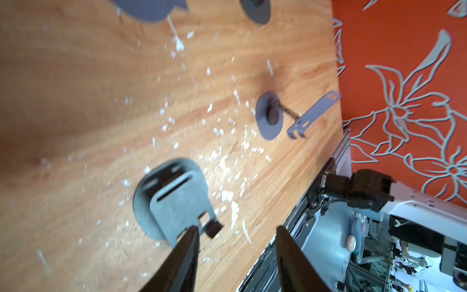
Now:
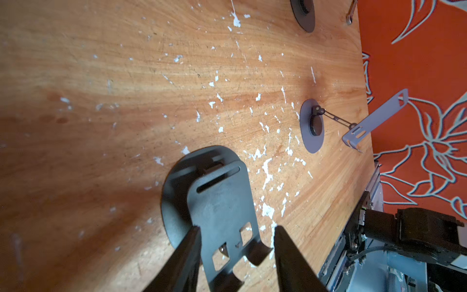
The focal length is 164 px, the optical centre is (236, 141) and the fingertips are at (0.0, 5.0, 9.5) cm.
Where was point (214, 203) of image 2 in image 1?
[172, 205]
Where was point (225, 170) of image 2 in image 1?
[179, 180]
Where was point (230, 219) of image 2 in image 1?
[189, 212]
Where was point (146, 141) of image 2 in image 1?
[113, 171]
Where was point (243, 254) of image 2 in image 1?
[203, 231]
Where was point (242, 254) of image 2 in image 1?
[201, 233]
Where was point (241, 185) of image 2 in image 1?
[195, 187]
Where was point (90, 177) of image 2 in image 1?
[76, 206]
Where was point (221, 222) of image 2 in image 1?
[181, 216]
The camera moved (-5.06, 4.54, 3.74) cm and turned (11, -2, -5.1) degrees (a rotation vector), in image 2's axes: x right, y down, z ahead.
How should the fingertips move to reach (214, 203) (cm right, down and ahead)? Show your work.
Same point in image 1: (172, 205)
Lens distortion: small
Corrected for the turn = (172, 205) rotated by (-11, 2, 5.1) degrees = (165, 237)
Shift in x = 165 - 214 = -49 px
Pixels from centre = 165 - 236 = -71 px
Depth = (focal length · move right - pixels from centre · move ahead) / shift = (164 · (-5.06) - (-71) · 3.74) / (-49) = (-829.84 - (-265.54)) / (-49) = -564.3 / (-49) = 11.5 cm
Right of the camera ≈ -1.5 cm
Down from the camera ≈ 4.1 cm
From the fingertips = (right, down, depth) - fingertips = (-1.5, 4.1, 11.5) - (0.0, 5.0, 9.5) = (-1.5, -0.9, 2.0) cm
Between the fingers? no
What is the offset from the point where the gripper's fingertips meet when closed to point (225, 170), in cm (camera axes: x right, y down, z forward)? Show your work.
Same point in image 1: (179, 180)
Lens distortion: small
Corrected for the turn = (179, 180) rotated by (-11, 2, 5.1) degrees = (177, 209)
Shift in x = 177 - 225 = -48 px
Pixels from centre = 177 - 236 = -59 px
Depth = (focal length · move right - pixels from centre · move ahead) / shift = (164 · (-5.06) - (-59) · 3.74) / (-48) = (-829.84 - (-220.66)) / (-48) = -609.18 / (-48) = 12.7 cm
Right of the camera ≈ -0.8 cm
Down from the camera ≈ 2.1 cm
From the fingertips = (right, down, depth) - fingertips = (-0.8, 2.1, 12.7) - (0.0, 5.0, 9.5) = (-0.8, -2.9, 3.2) cm
Between the fingers? no
